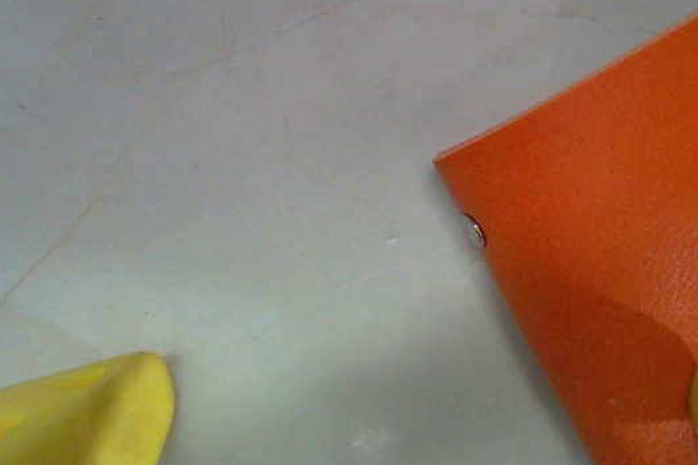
### To aim at the small silver snap button at <475, 231>, where should the TCP go, across and up or down? (in inches)
0.3 inches right and 1.0 inches up

### To aim at the orange card holder at <661, 265>, where should the TCP go, across and up or down? (in inches)
1.5 inches right and 0.8 inches up

### How far past the fingertips, in the pointing direction, is the small silver snap button at <475, 231>? (in inches)
0.4 inches

